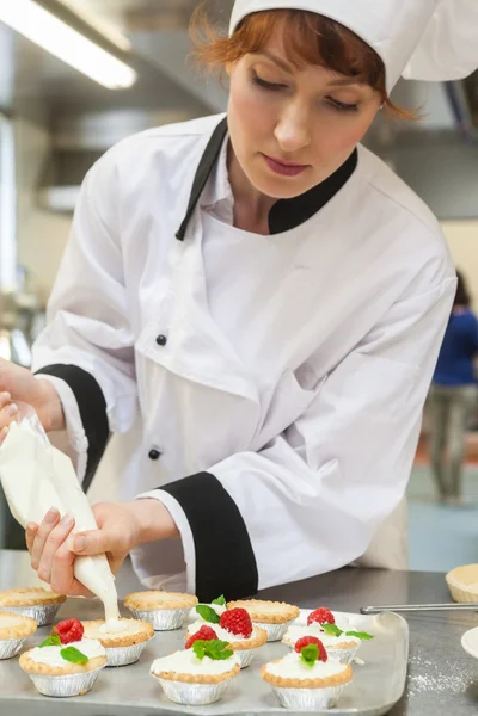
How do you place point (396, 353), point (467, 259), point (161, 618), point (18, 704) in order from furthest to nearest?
point (467, 259), point (396, 353), point (161, 618), point (18, 704)

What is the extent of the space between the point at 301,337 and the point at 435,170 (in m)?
2.94

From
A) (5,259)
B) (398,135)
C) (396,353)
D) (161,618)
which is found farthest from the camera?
(5,259)

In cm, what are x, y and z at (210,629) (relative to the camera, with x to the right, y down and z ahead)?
(-3, 30, 105)

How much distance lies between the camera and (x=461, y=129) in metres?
4.39

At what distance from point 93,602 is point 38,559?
145mm

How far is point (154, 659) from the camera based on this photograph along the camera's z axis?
1077 mm

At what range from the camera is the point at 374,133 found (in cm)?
460

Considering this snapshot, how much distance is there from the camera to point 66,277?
1.63m

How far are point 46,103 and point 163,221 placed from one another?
408cm

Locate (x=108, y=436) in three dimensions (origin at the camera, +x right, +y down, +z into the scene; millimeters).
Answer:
(-213, 128, 1556)

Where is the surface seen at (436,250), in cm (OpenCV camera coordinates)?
(30, -16, 144)

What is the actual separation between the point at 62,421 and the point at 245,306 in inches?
13.2

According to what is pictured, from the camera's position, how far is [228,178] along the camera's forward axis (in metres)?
1.51

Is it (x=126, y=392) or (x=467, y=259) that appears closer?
(x=126, y=392)

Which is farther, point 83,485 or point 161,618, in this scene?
point 83,485

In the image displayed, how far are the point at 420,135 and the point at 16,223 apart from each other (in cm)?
270

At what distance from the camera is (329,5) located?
116cm

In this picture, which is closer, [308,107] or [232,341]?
[308,107]

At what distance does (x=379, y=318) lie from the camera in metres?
1.42

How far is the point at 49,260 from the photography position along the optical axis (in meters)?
5.86

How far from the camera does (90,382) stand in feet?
4.99

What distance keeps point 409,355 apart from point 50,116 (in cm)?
439
